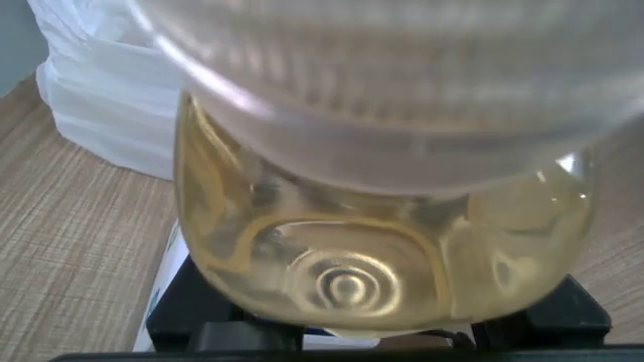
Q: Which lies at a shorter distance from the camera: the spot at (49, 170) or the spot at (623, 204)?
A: Should be the spot at (49, 170).
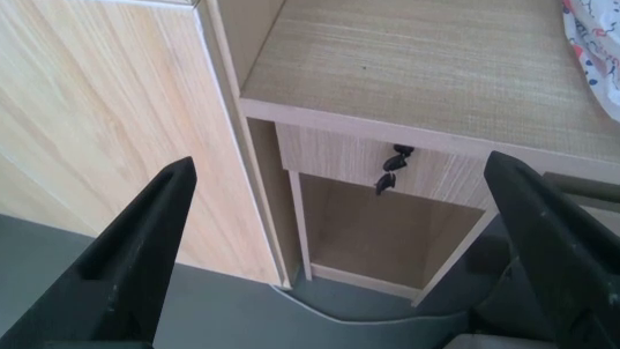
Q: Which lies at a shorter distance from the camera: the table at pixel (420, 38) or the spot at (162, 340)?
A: Should be the table at pixel (420, 38).
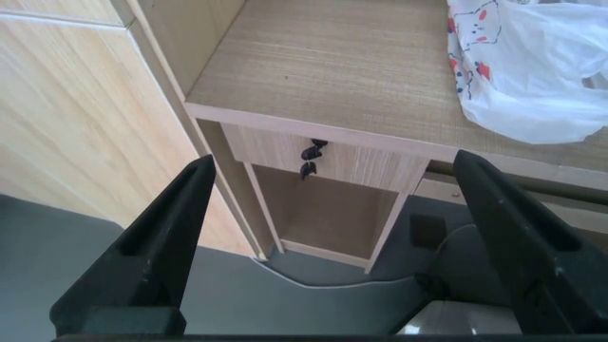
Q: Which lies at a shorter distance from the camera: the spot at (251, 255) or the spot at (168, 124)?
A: Should be the spot at (168, 124).
